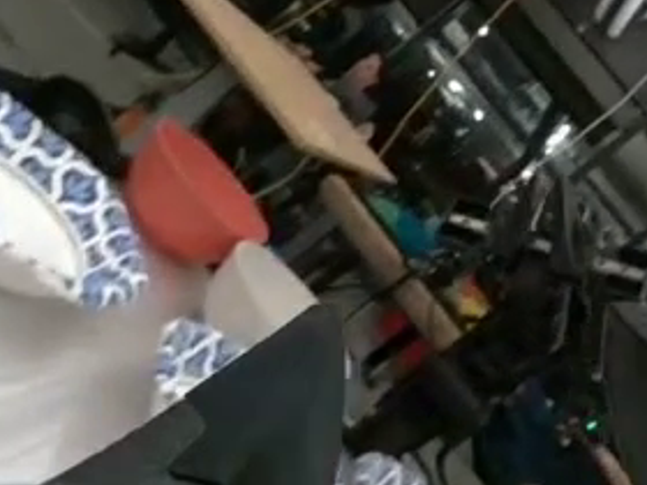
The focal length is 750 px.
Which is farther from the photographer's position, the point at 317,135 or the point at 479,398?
the point at 317,135

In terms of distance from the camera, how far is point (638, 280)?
23.91 inches

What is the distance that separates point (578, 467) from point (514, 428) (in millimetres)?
273

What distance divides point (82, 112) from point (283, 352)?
2.165ft

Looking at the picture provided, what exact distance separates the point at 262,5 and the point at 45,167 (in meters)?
3.933

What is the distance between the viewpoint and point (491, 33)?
423.8 centimetres

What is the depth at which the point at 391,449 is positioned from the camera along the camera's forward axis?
75.7 cm

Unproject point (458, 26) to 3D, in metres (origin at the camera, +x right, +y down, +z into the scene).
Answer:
(0.791, -1.257, 4.242)

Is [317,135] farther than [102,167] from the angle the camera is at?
Yes

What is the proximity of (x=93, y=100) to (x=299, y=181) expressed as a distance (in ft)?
5.593

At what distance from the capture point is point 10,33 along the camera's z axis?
3238mm

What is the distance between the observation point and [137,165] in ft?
2.269

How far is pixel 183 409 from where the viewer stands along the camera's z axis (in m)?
0.075

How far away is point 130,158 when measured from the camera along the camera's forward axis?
734 mm

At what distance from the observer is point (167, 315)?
63.2cm

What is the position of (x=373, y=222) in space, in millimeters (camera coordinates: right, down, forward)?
(149, -58, 2153)

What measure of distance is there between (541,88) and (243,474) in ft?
14.608

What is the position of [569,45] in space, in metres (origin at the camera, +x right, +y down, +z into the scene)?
(1.446, -1.159, 4.214)

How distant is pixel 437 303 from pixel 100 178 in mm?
1612

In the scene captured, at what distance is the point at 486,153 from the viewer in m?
4.236
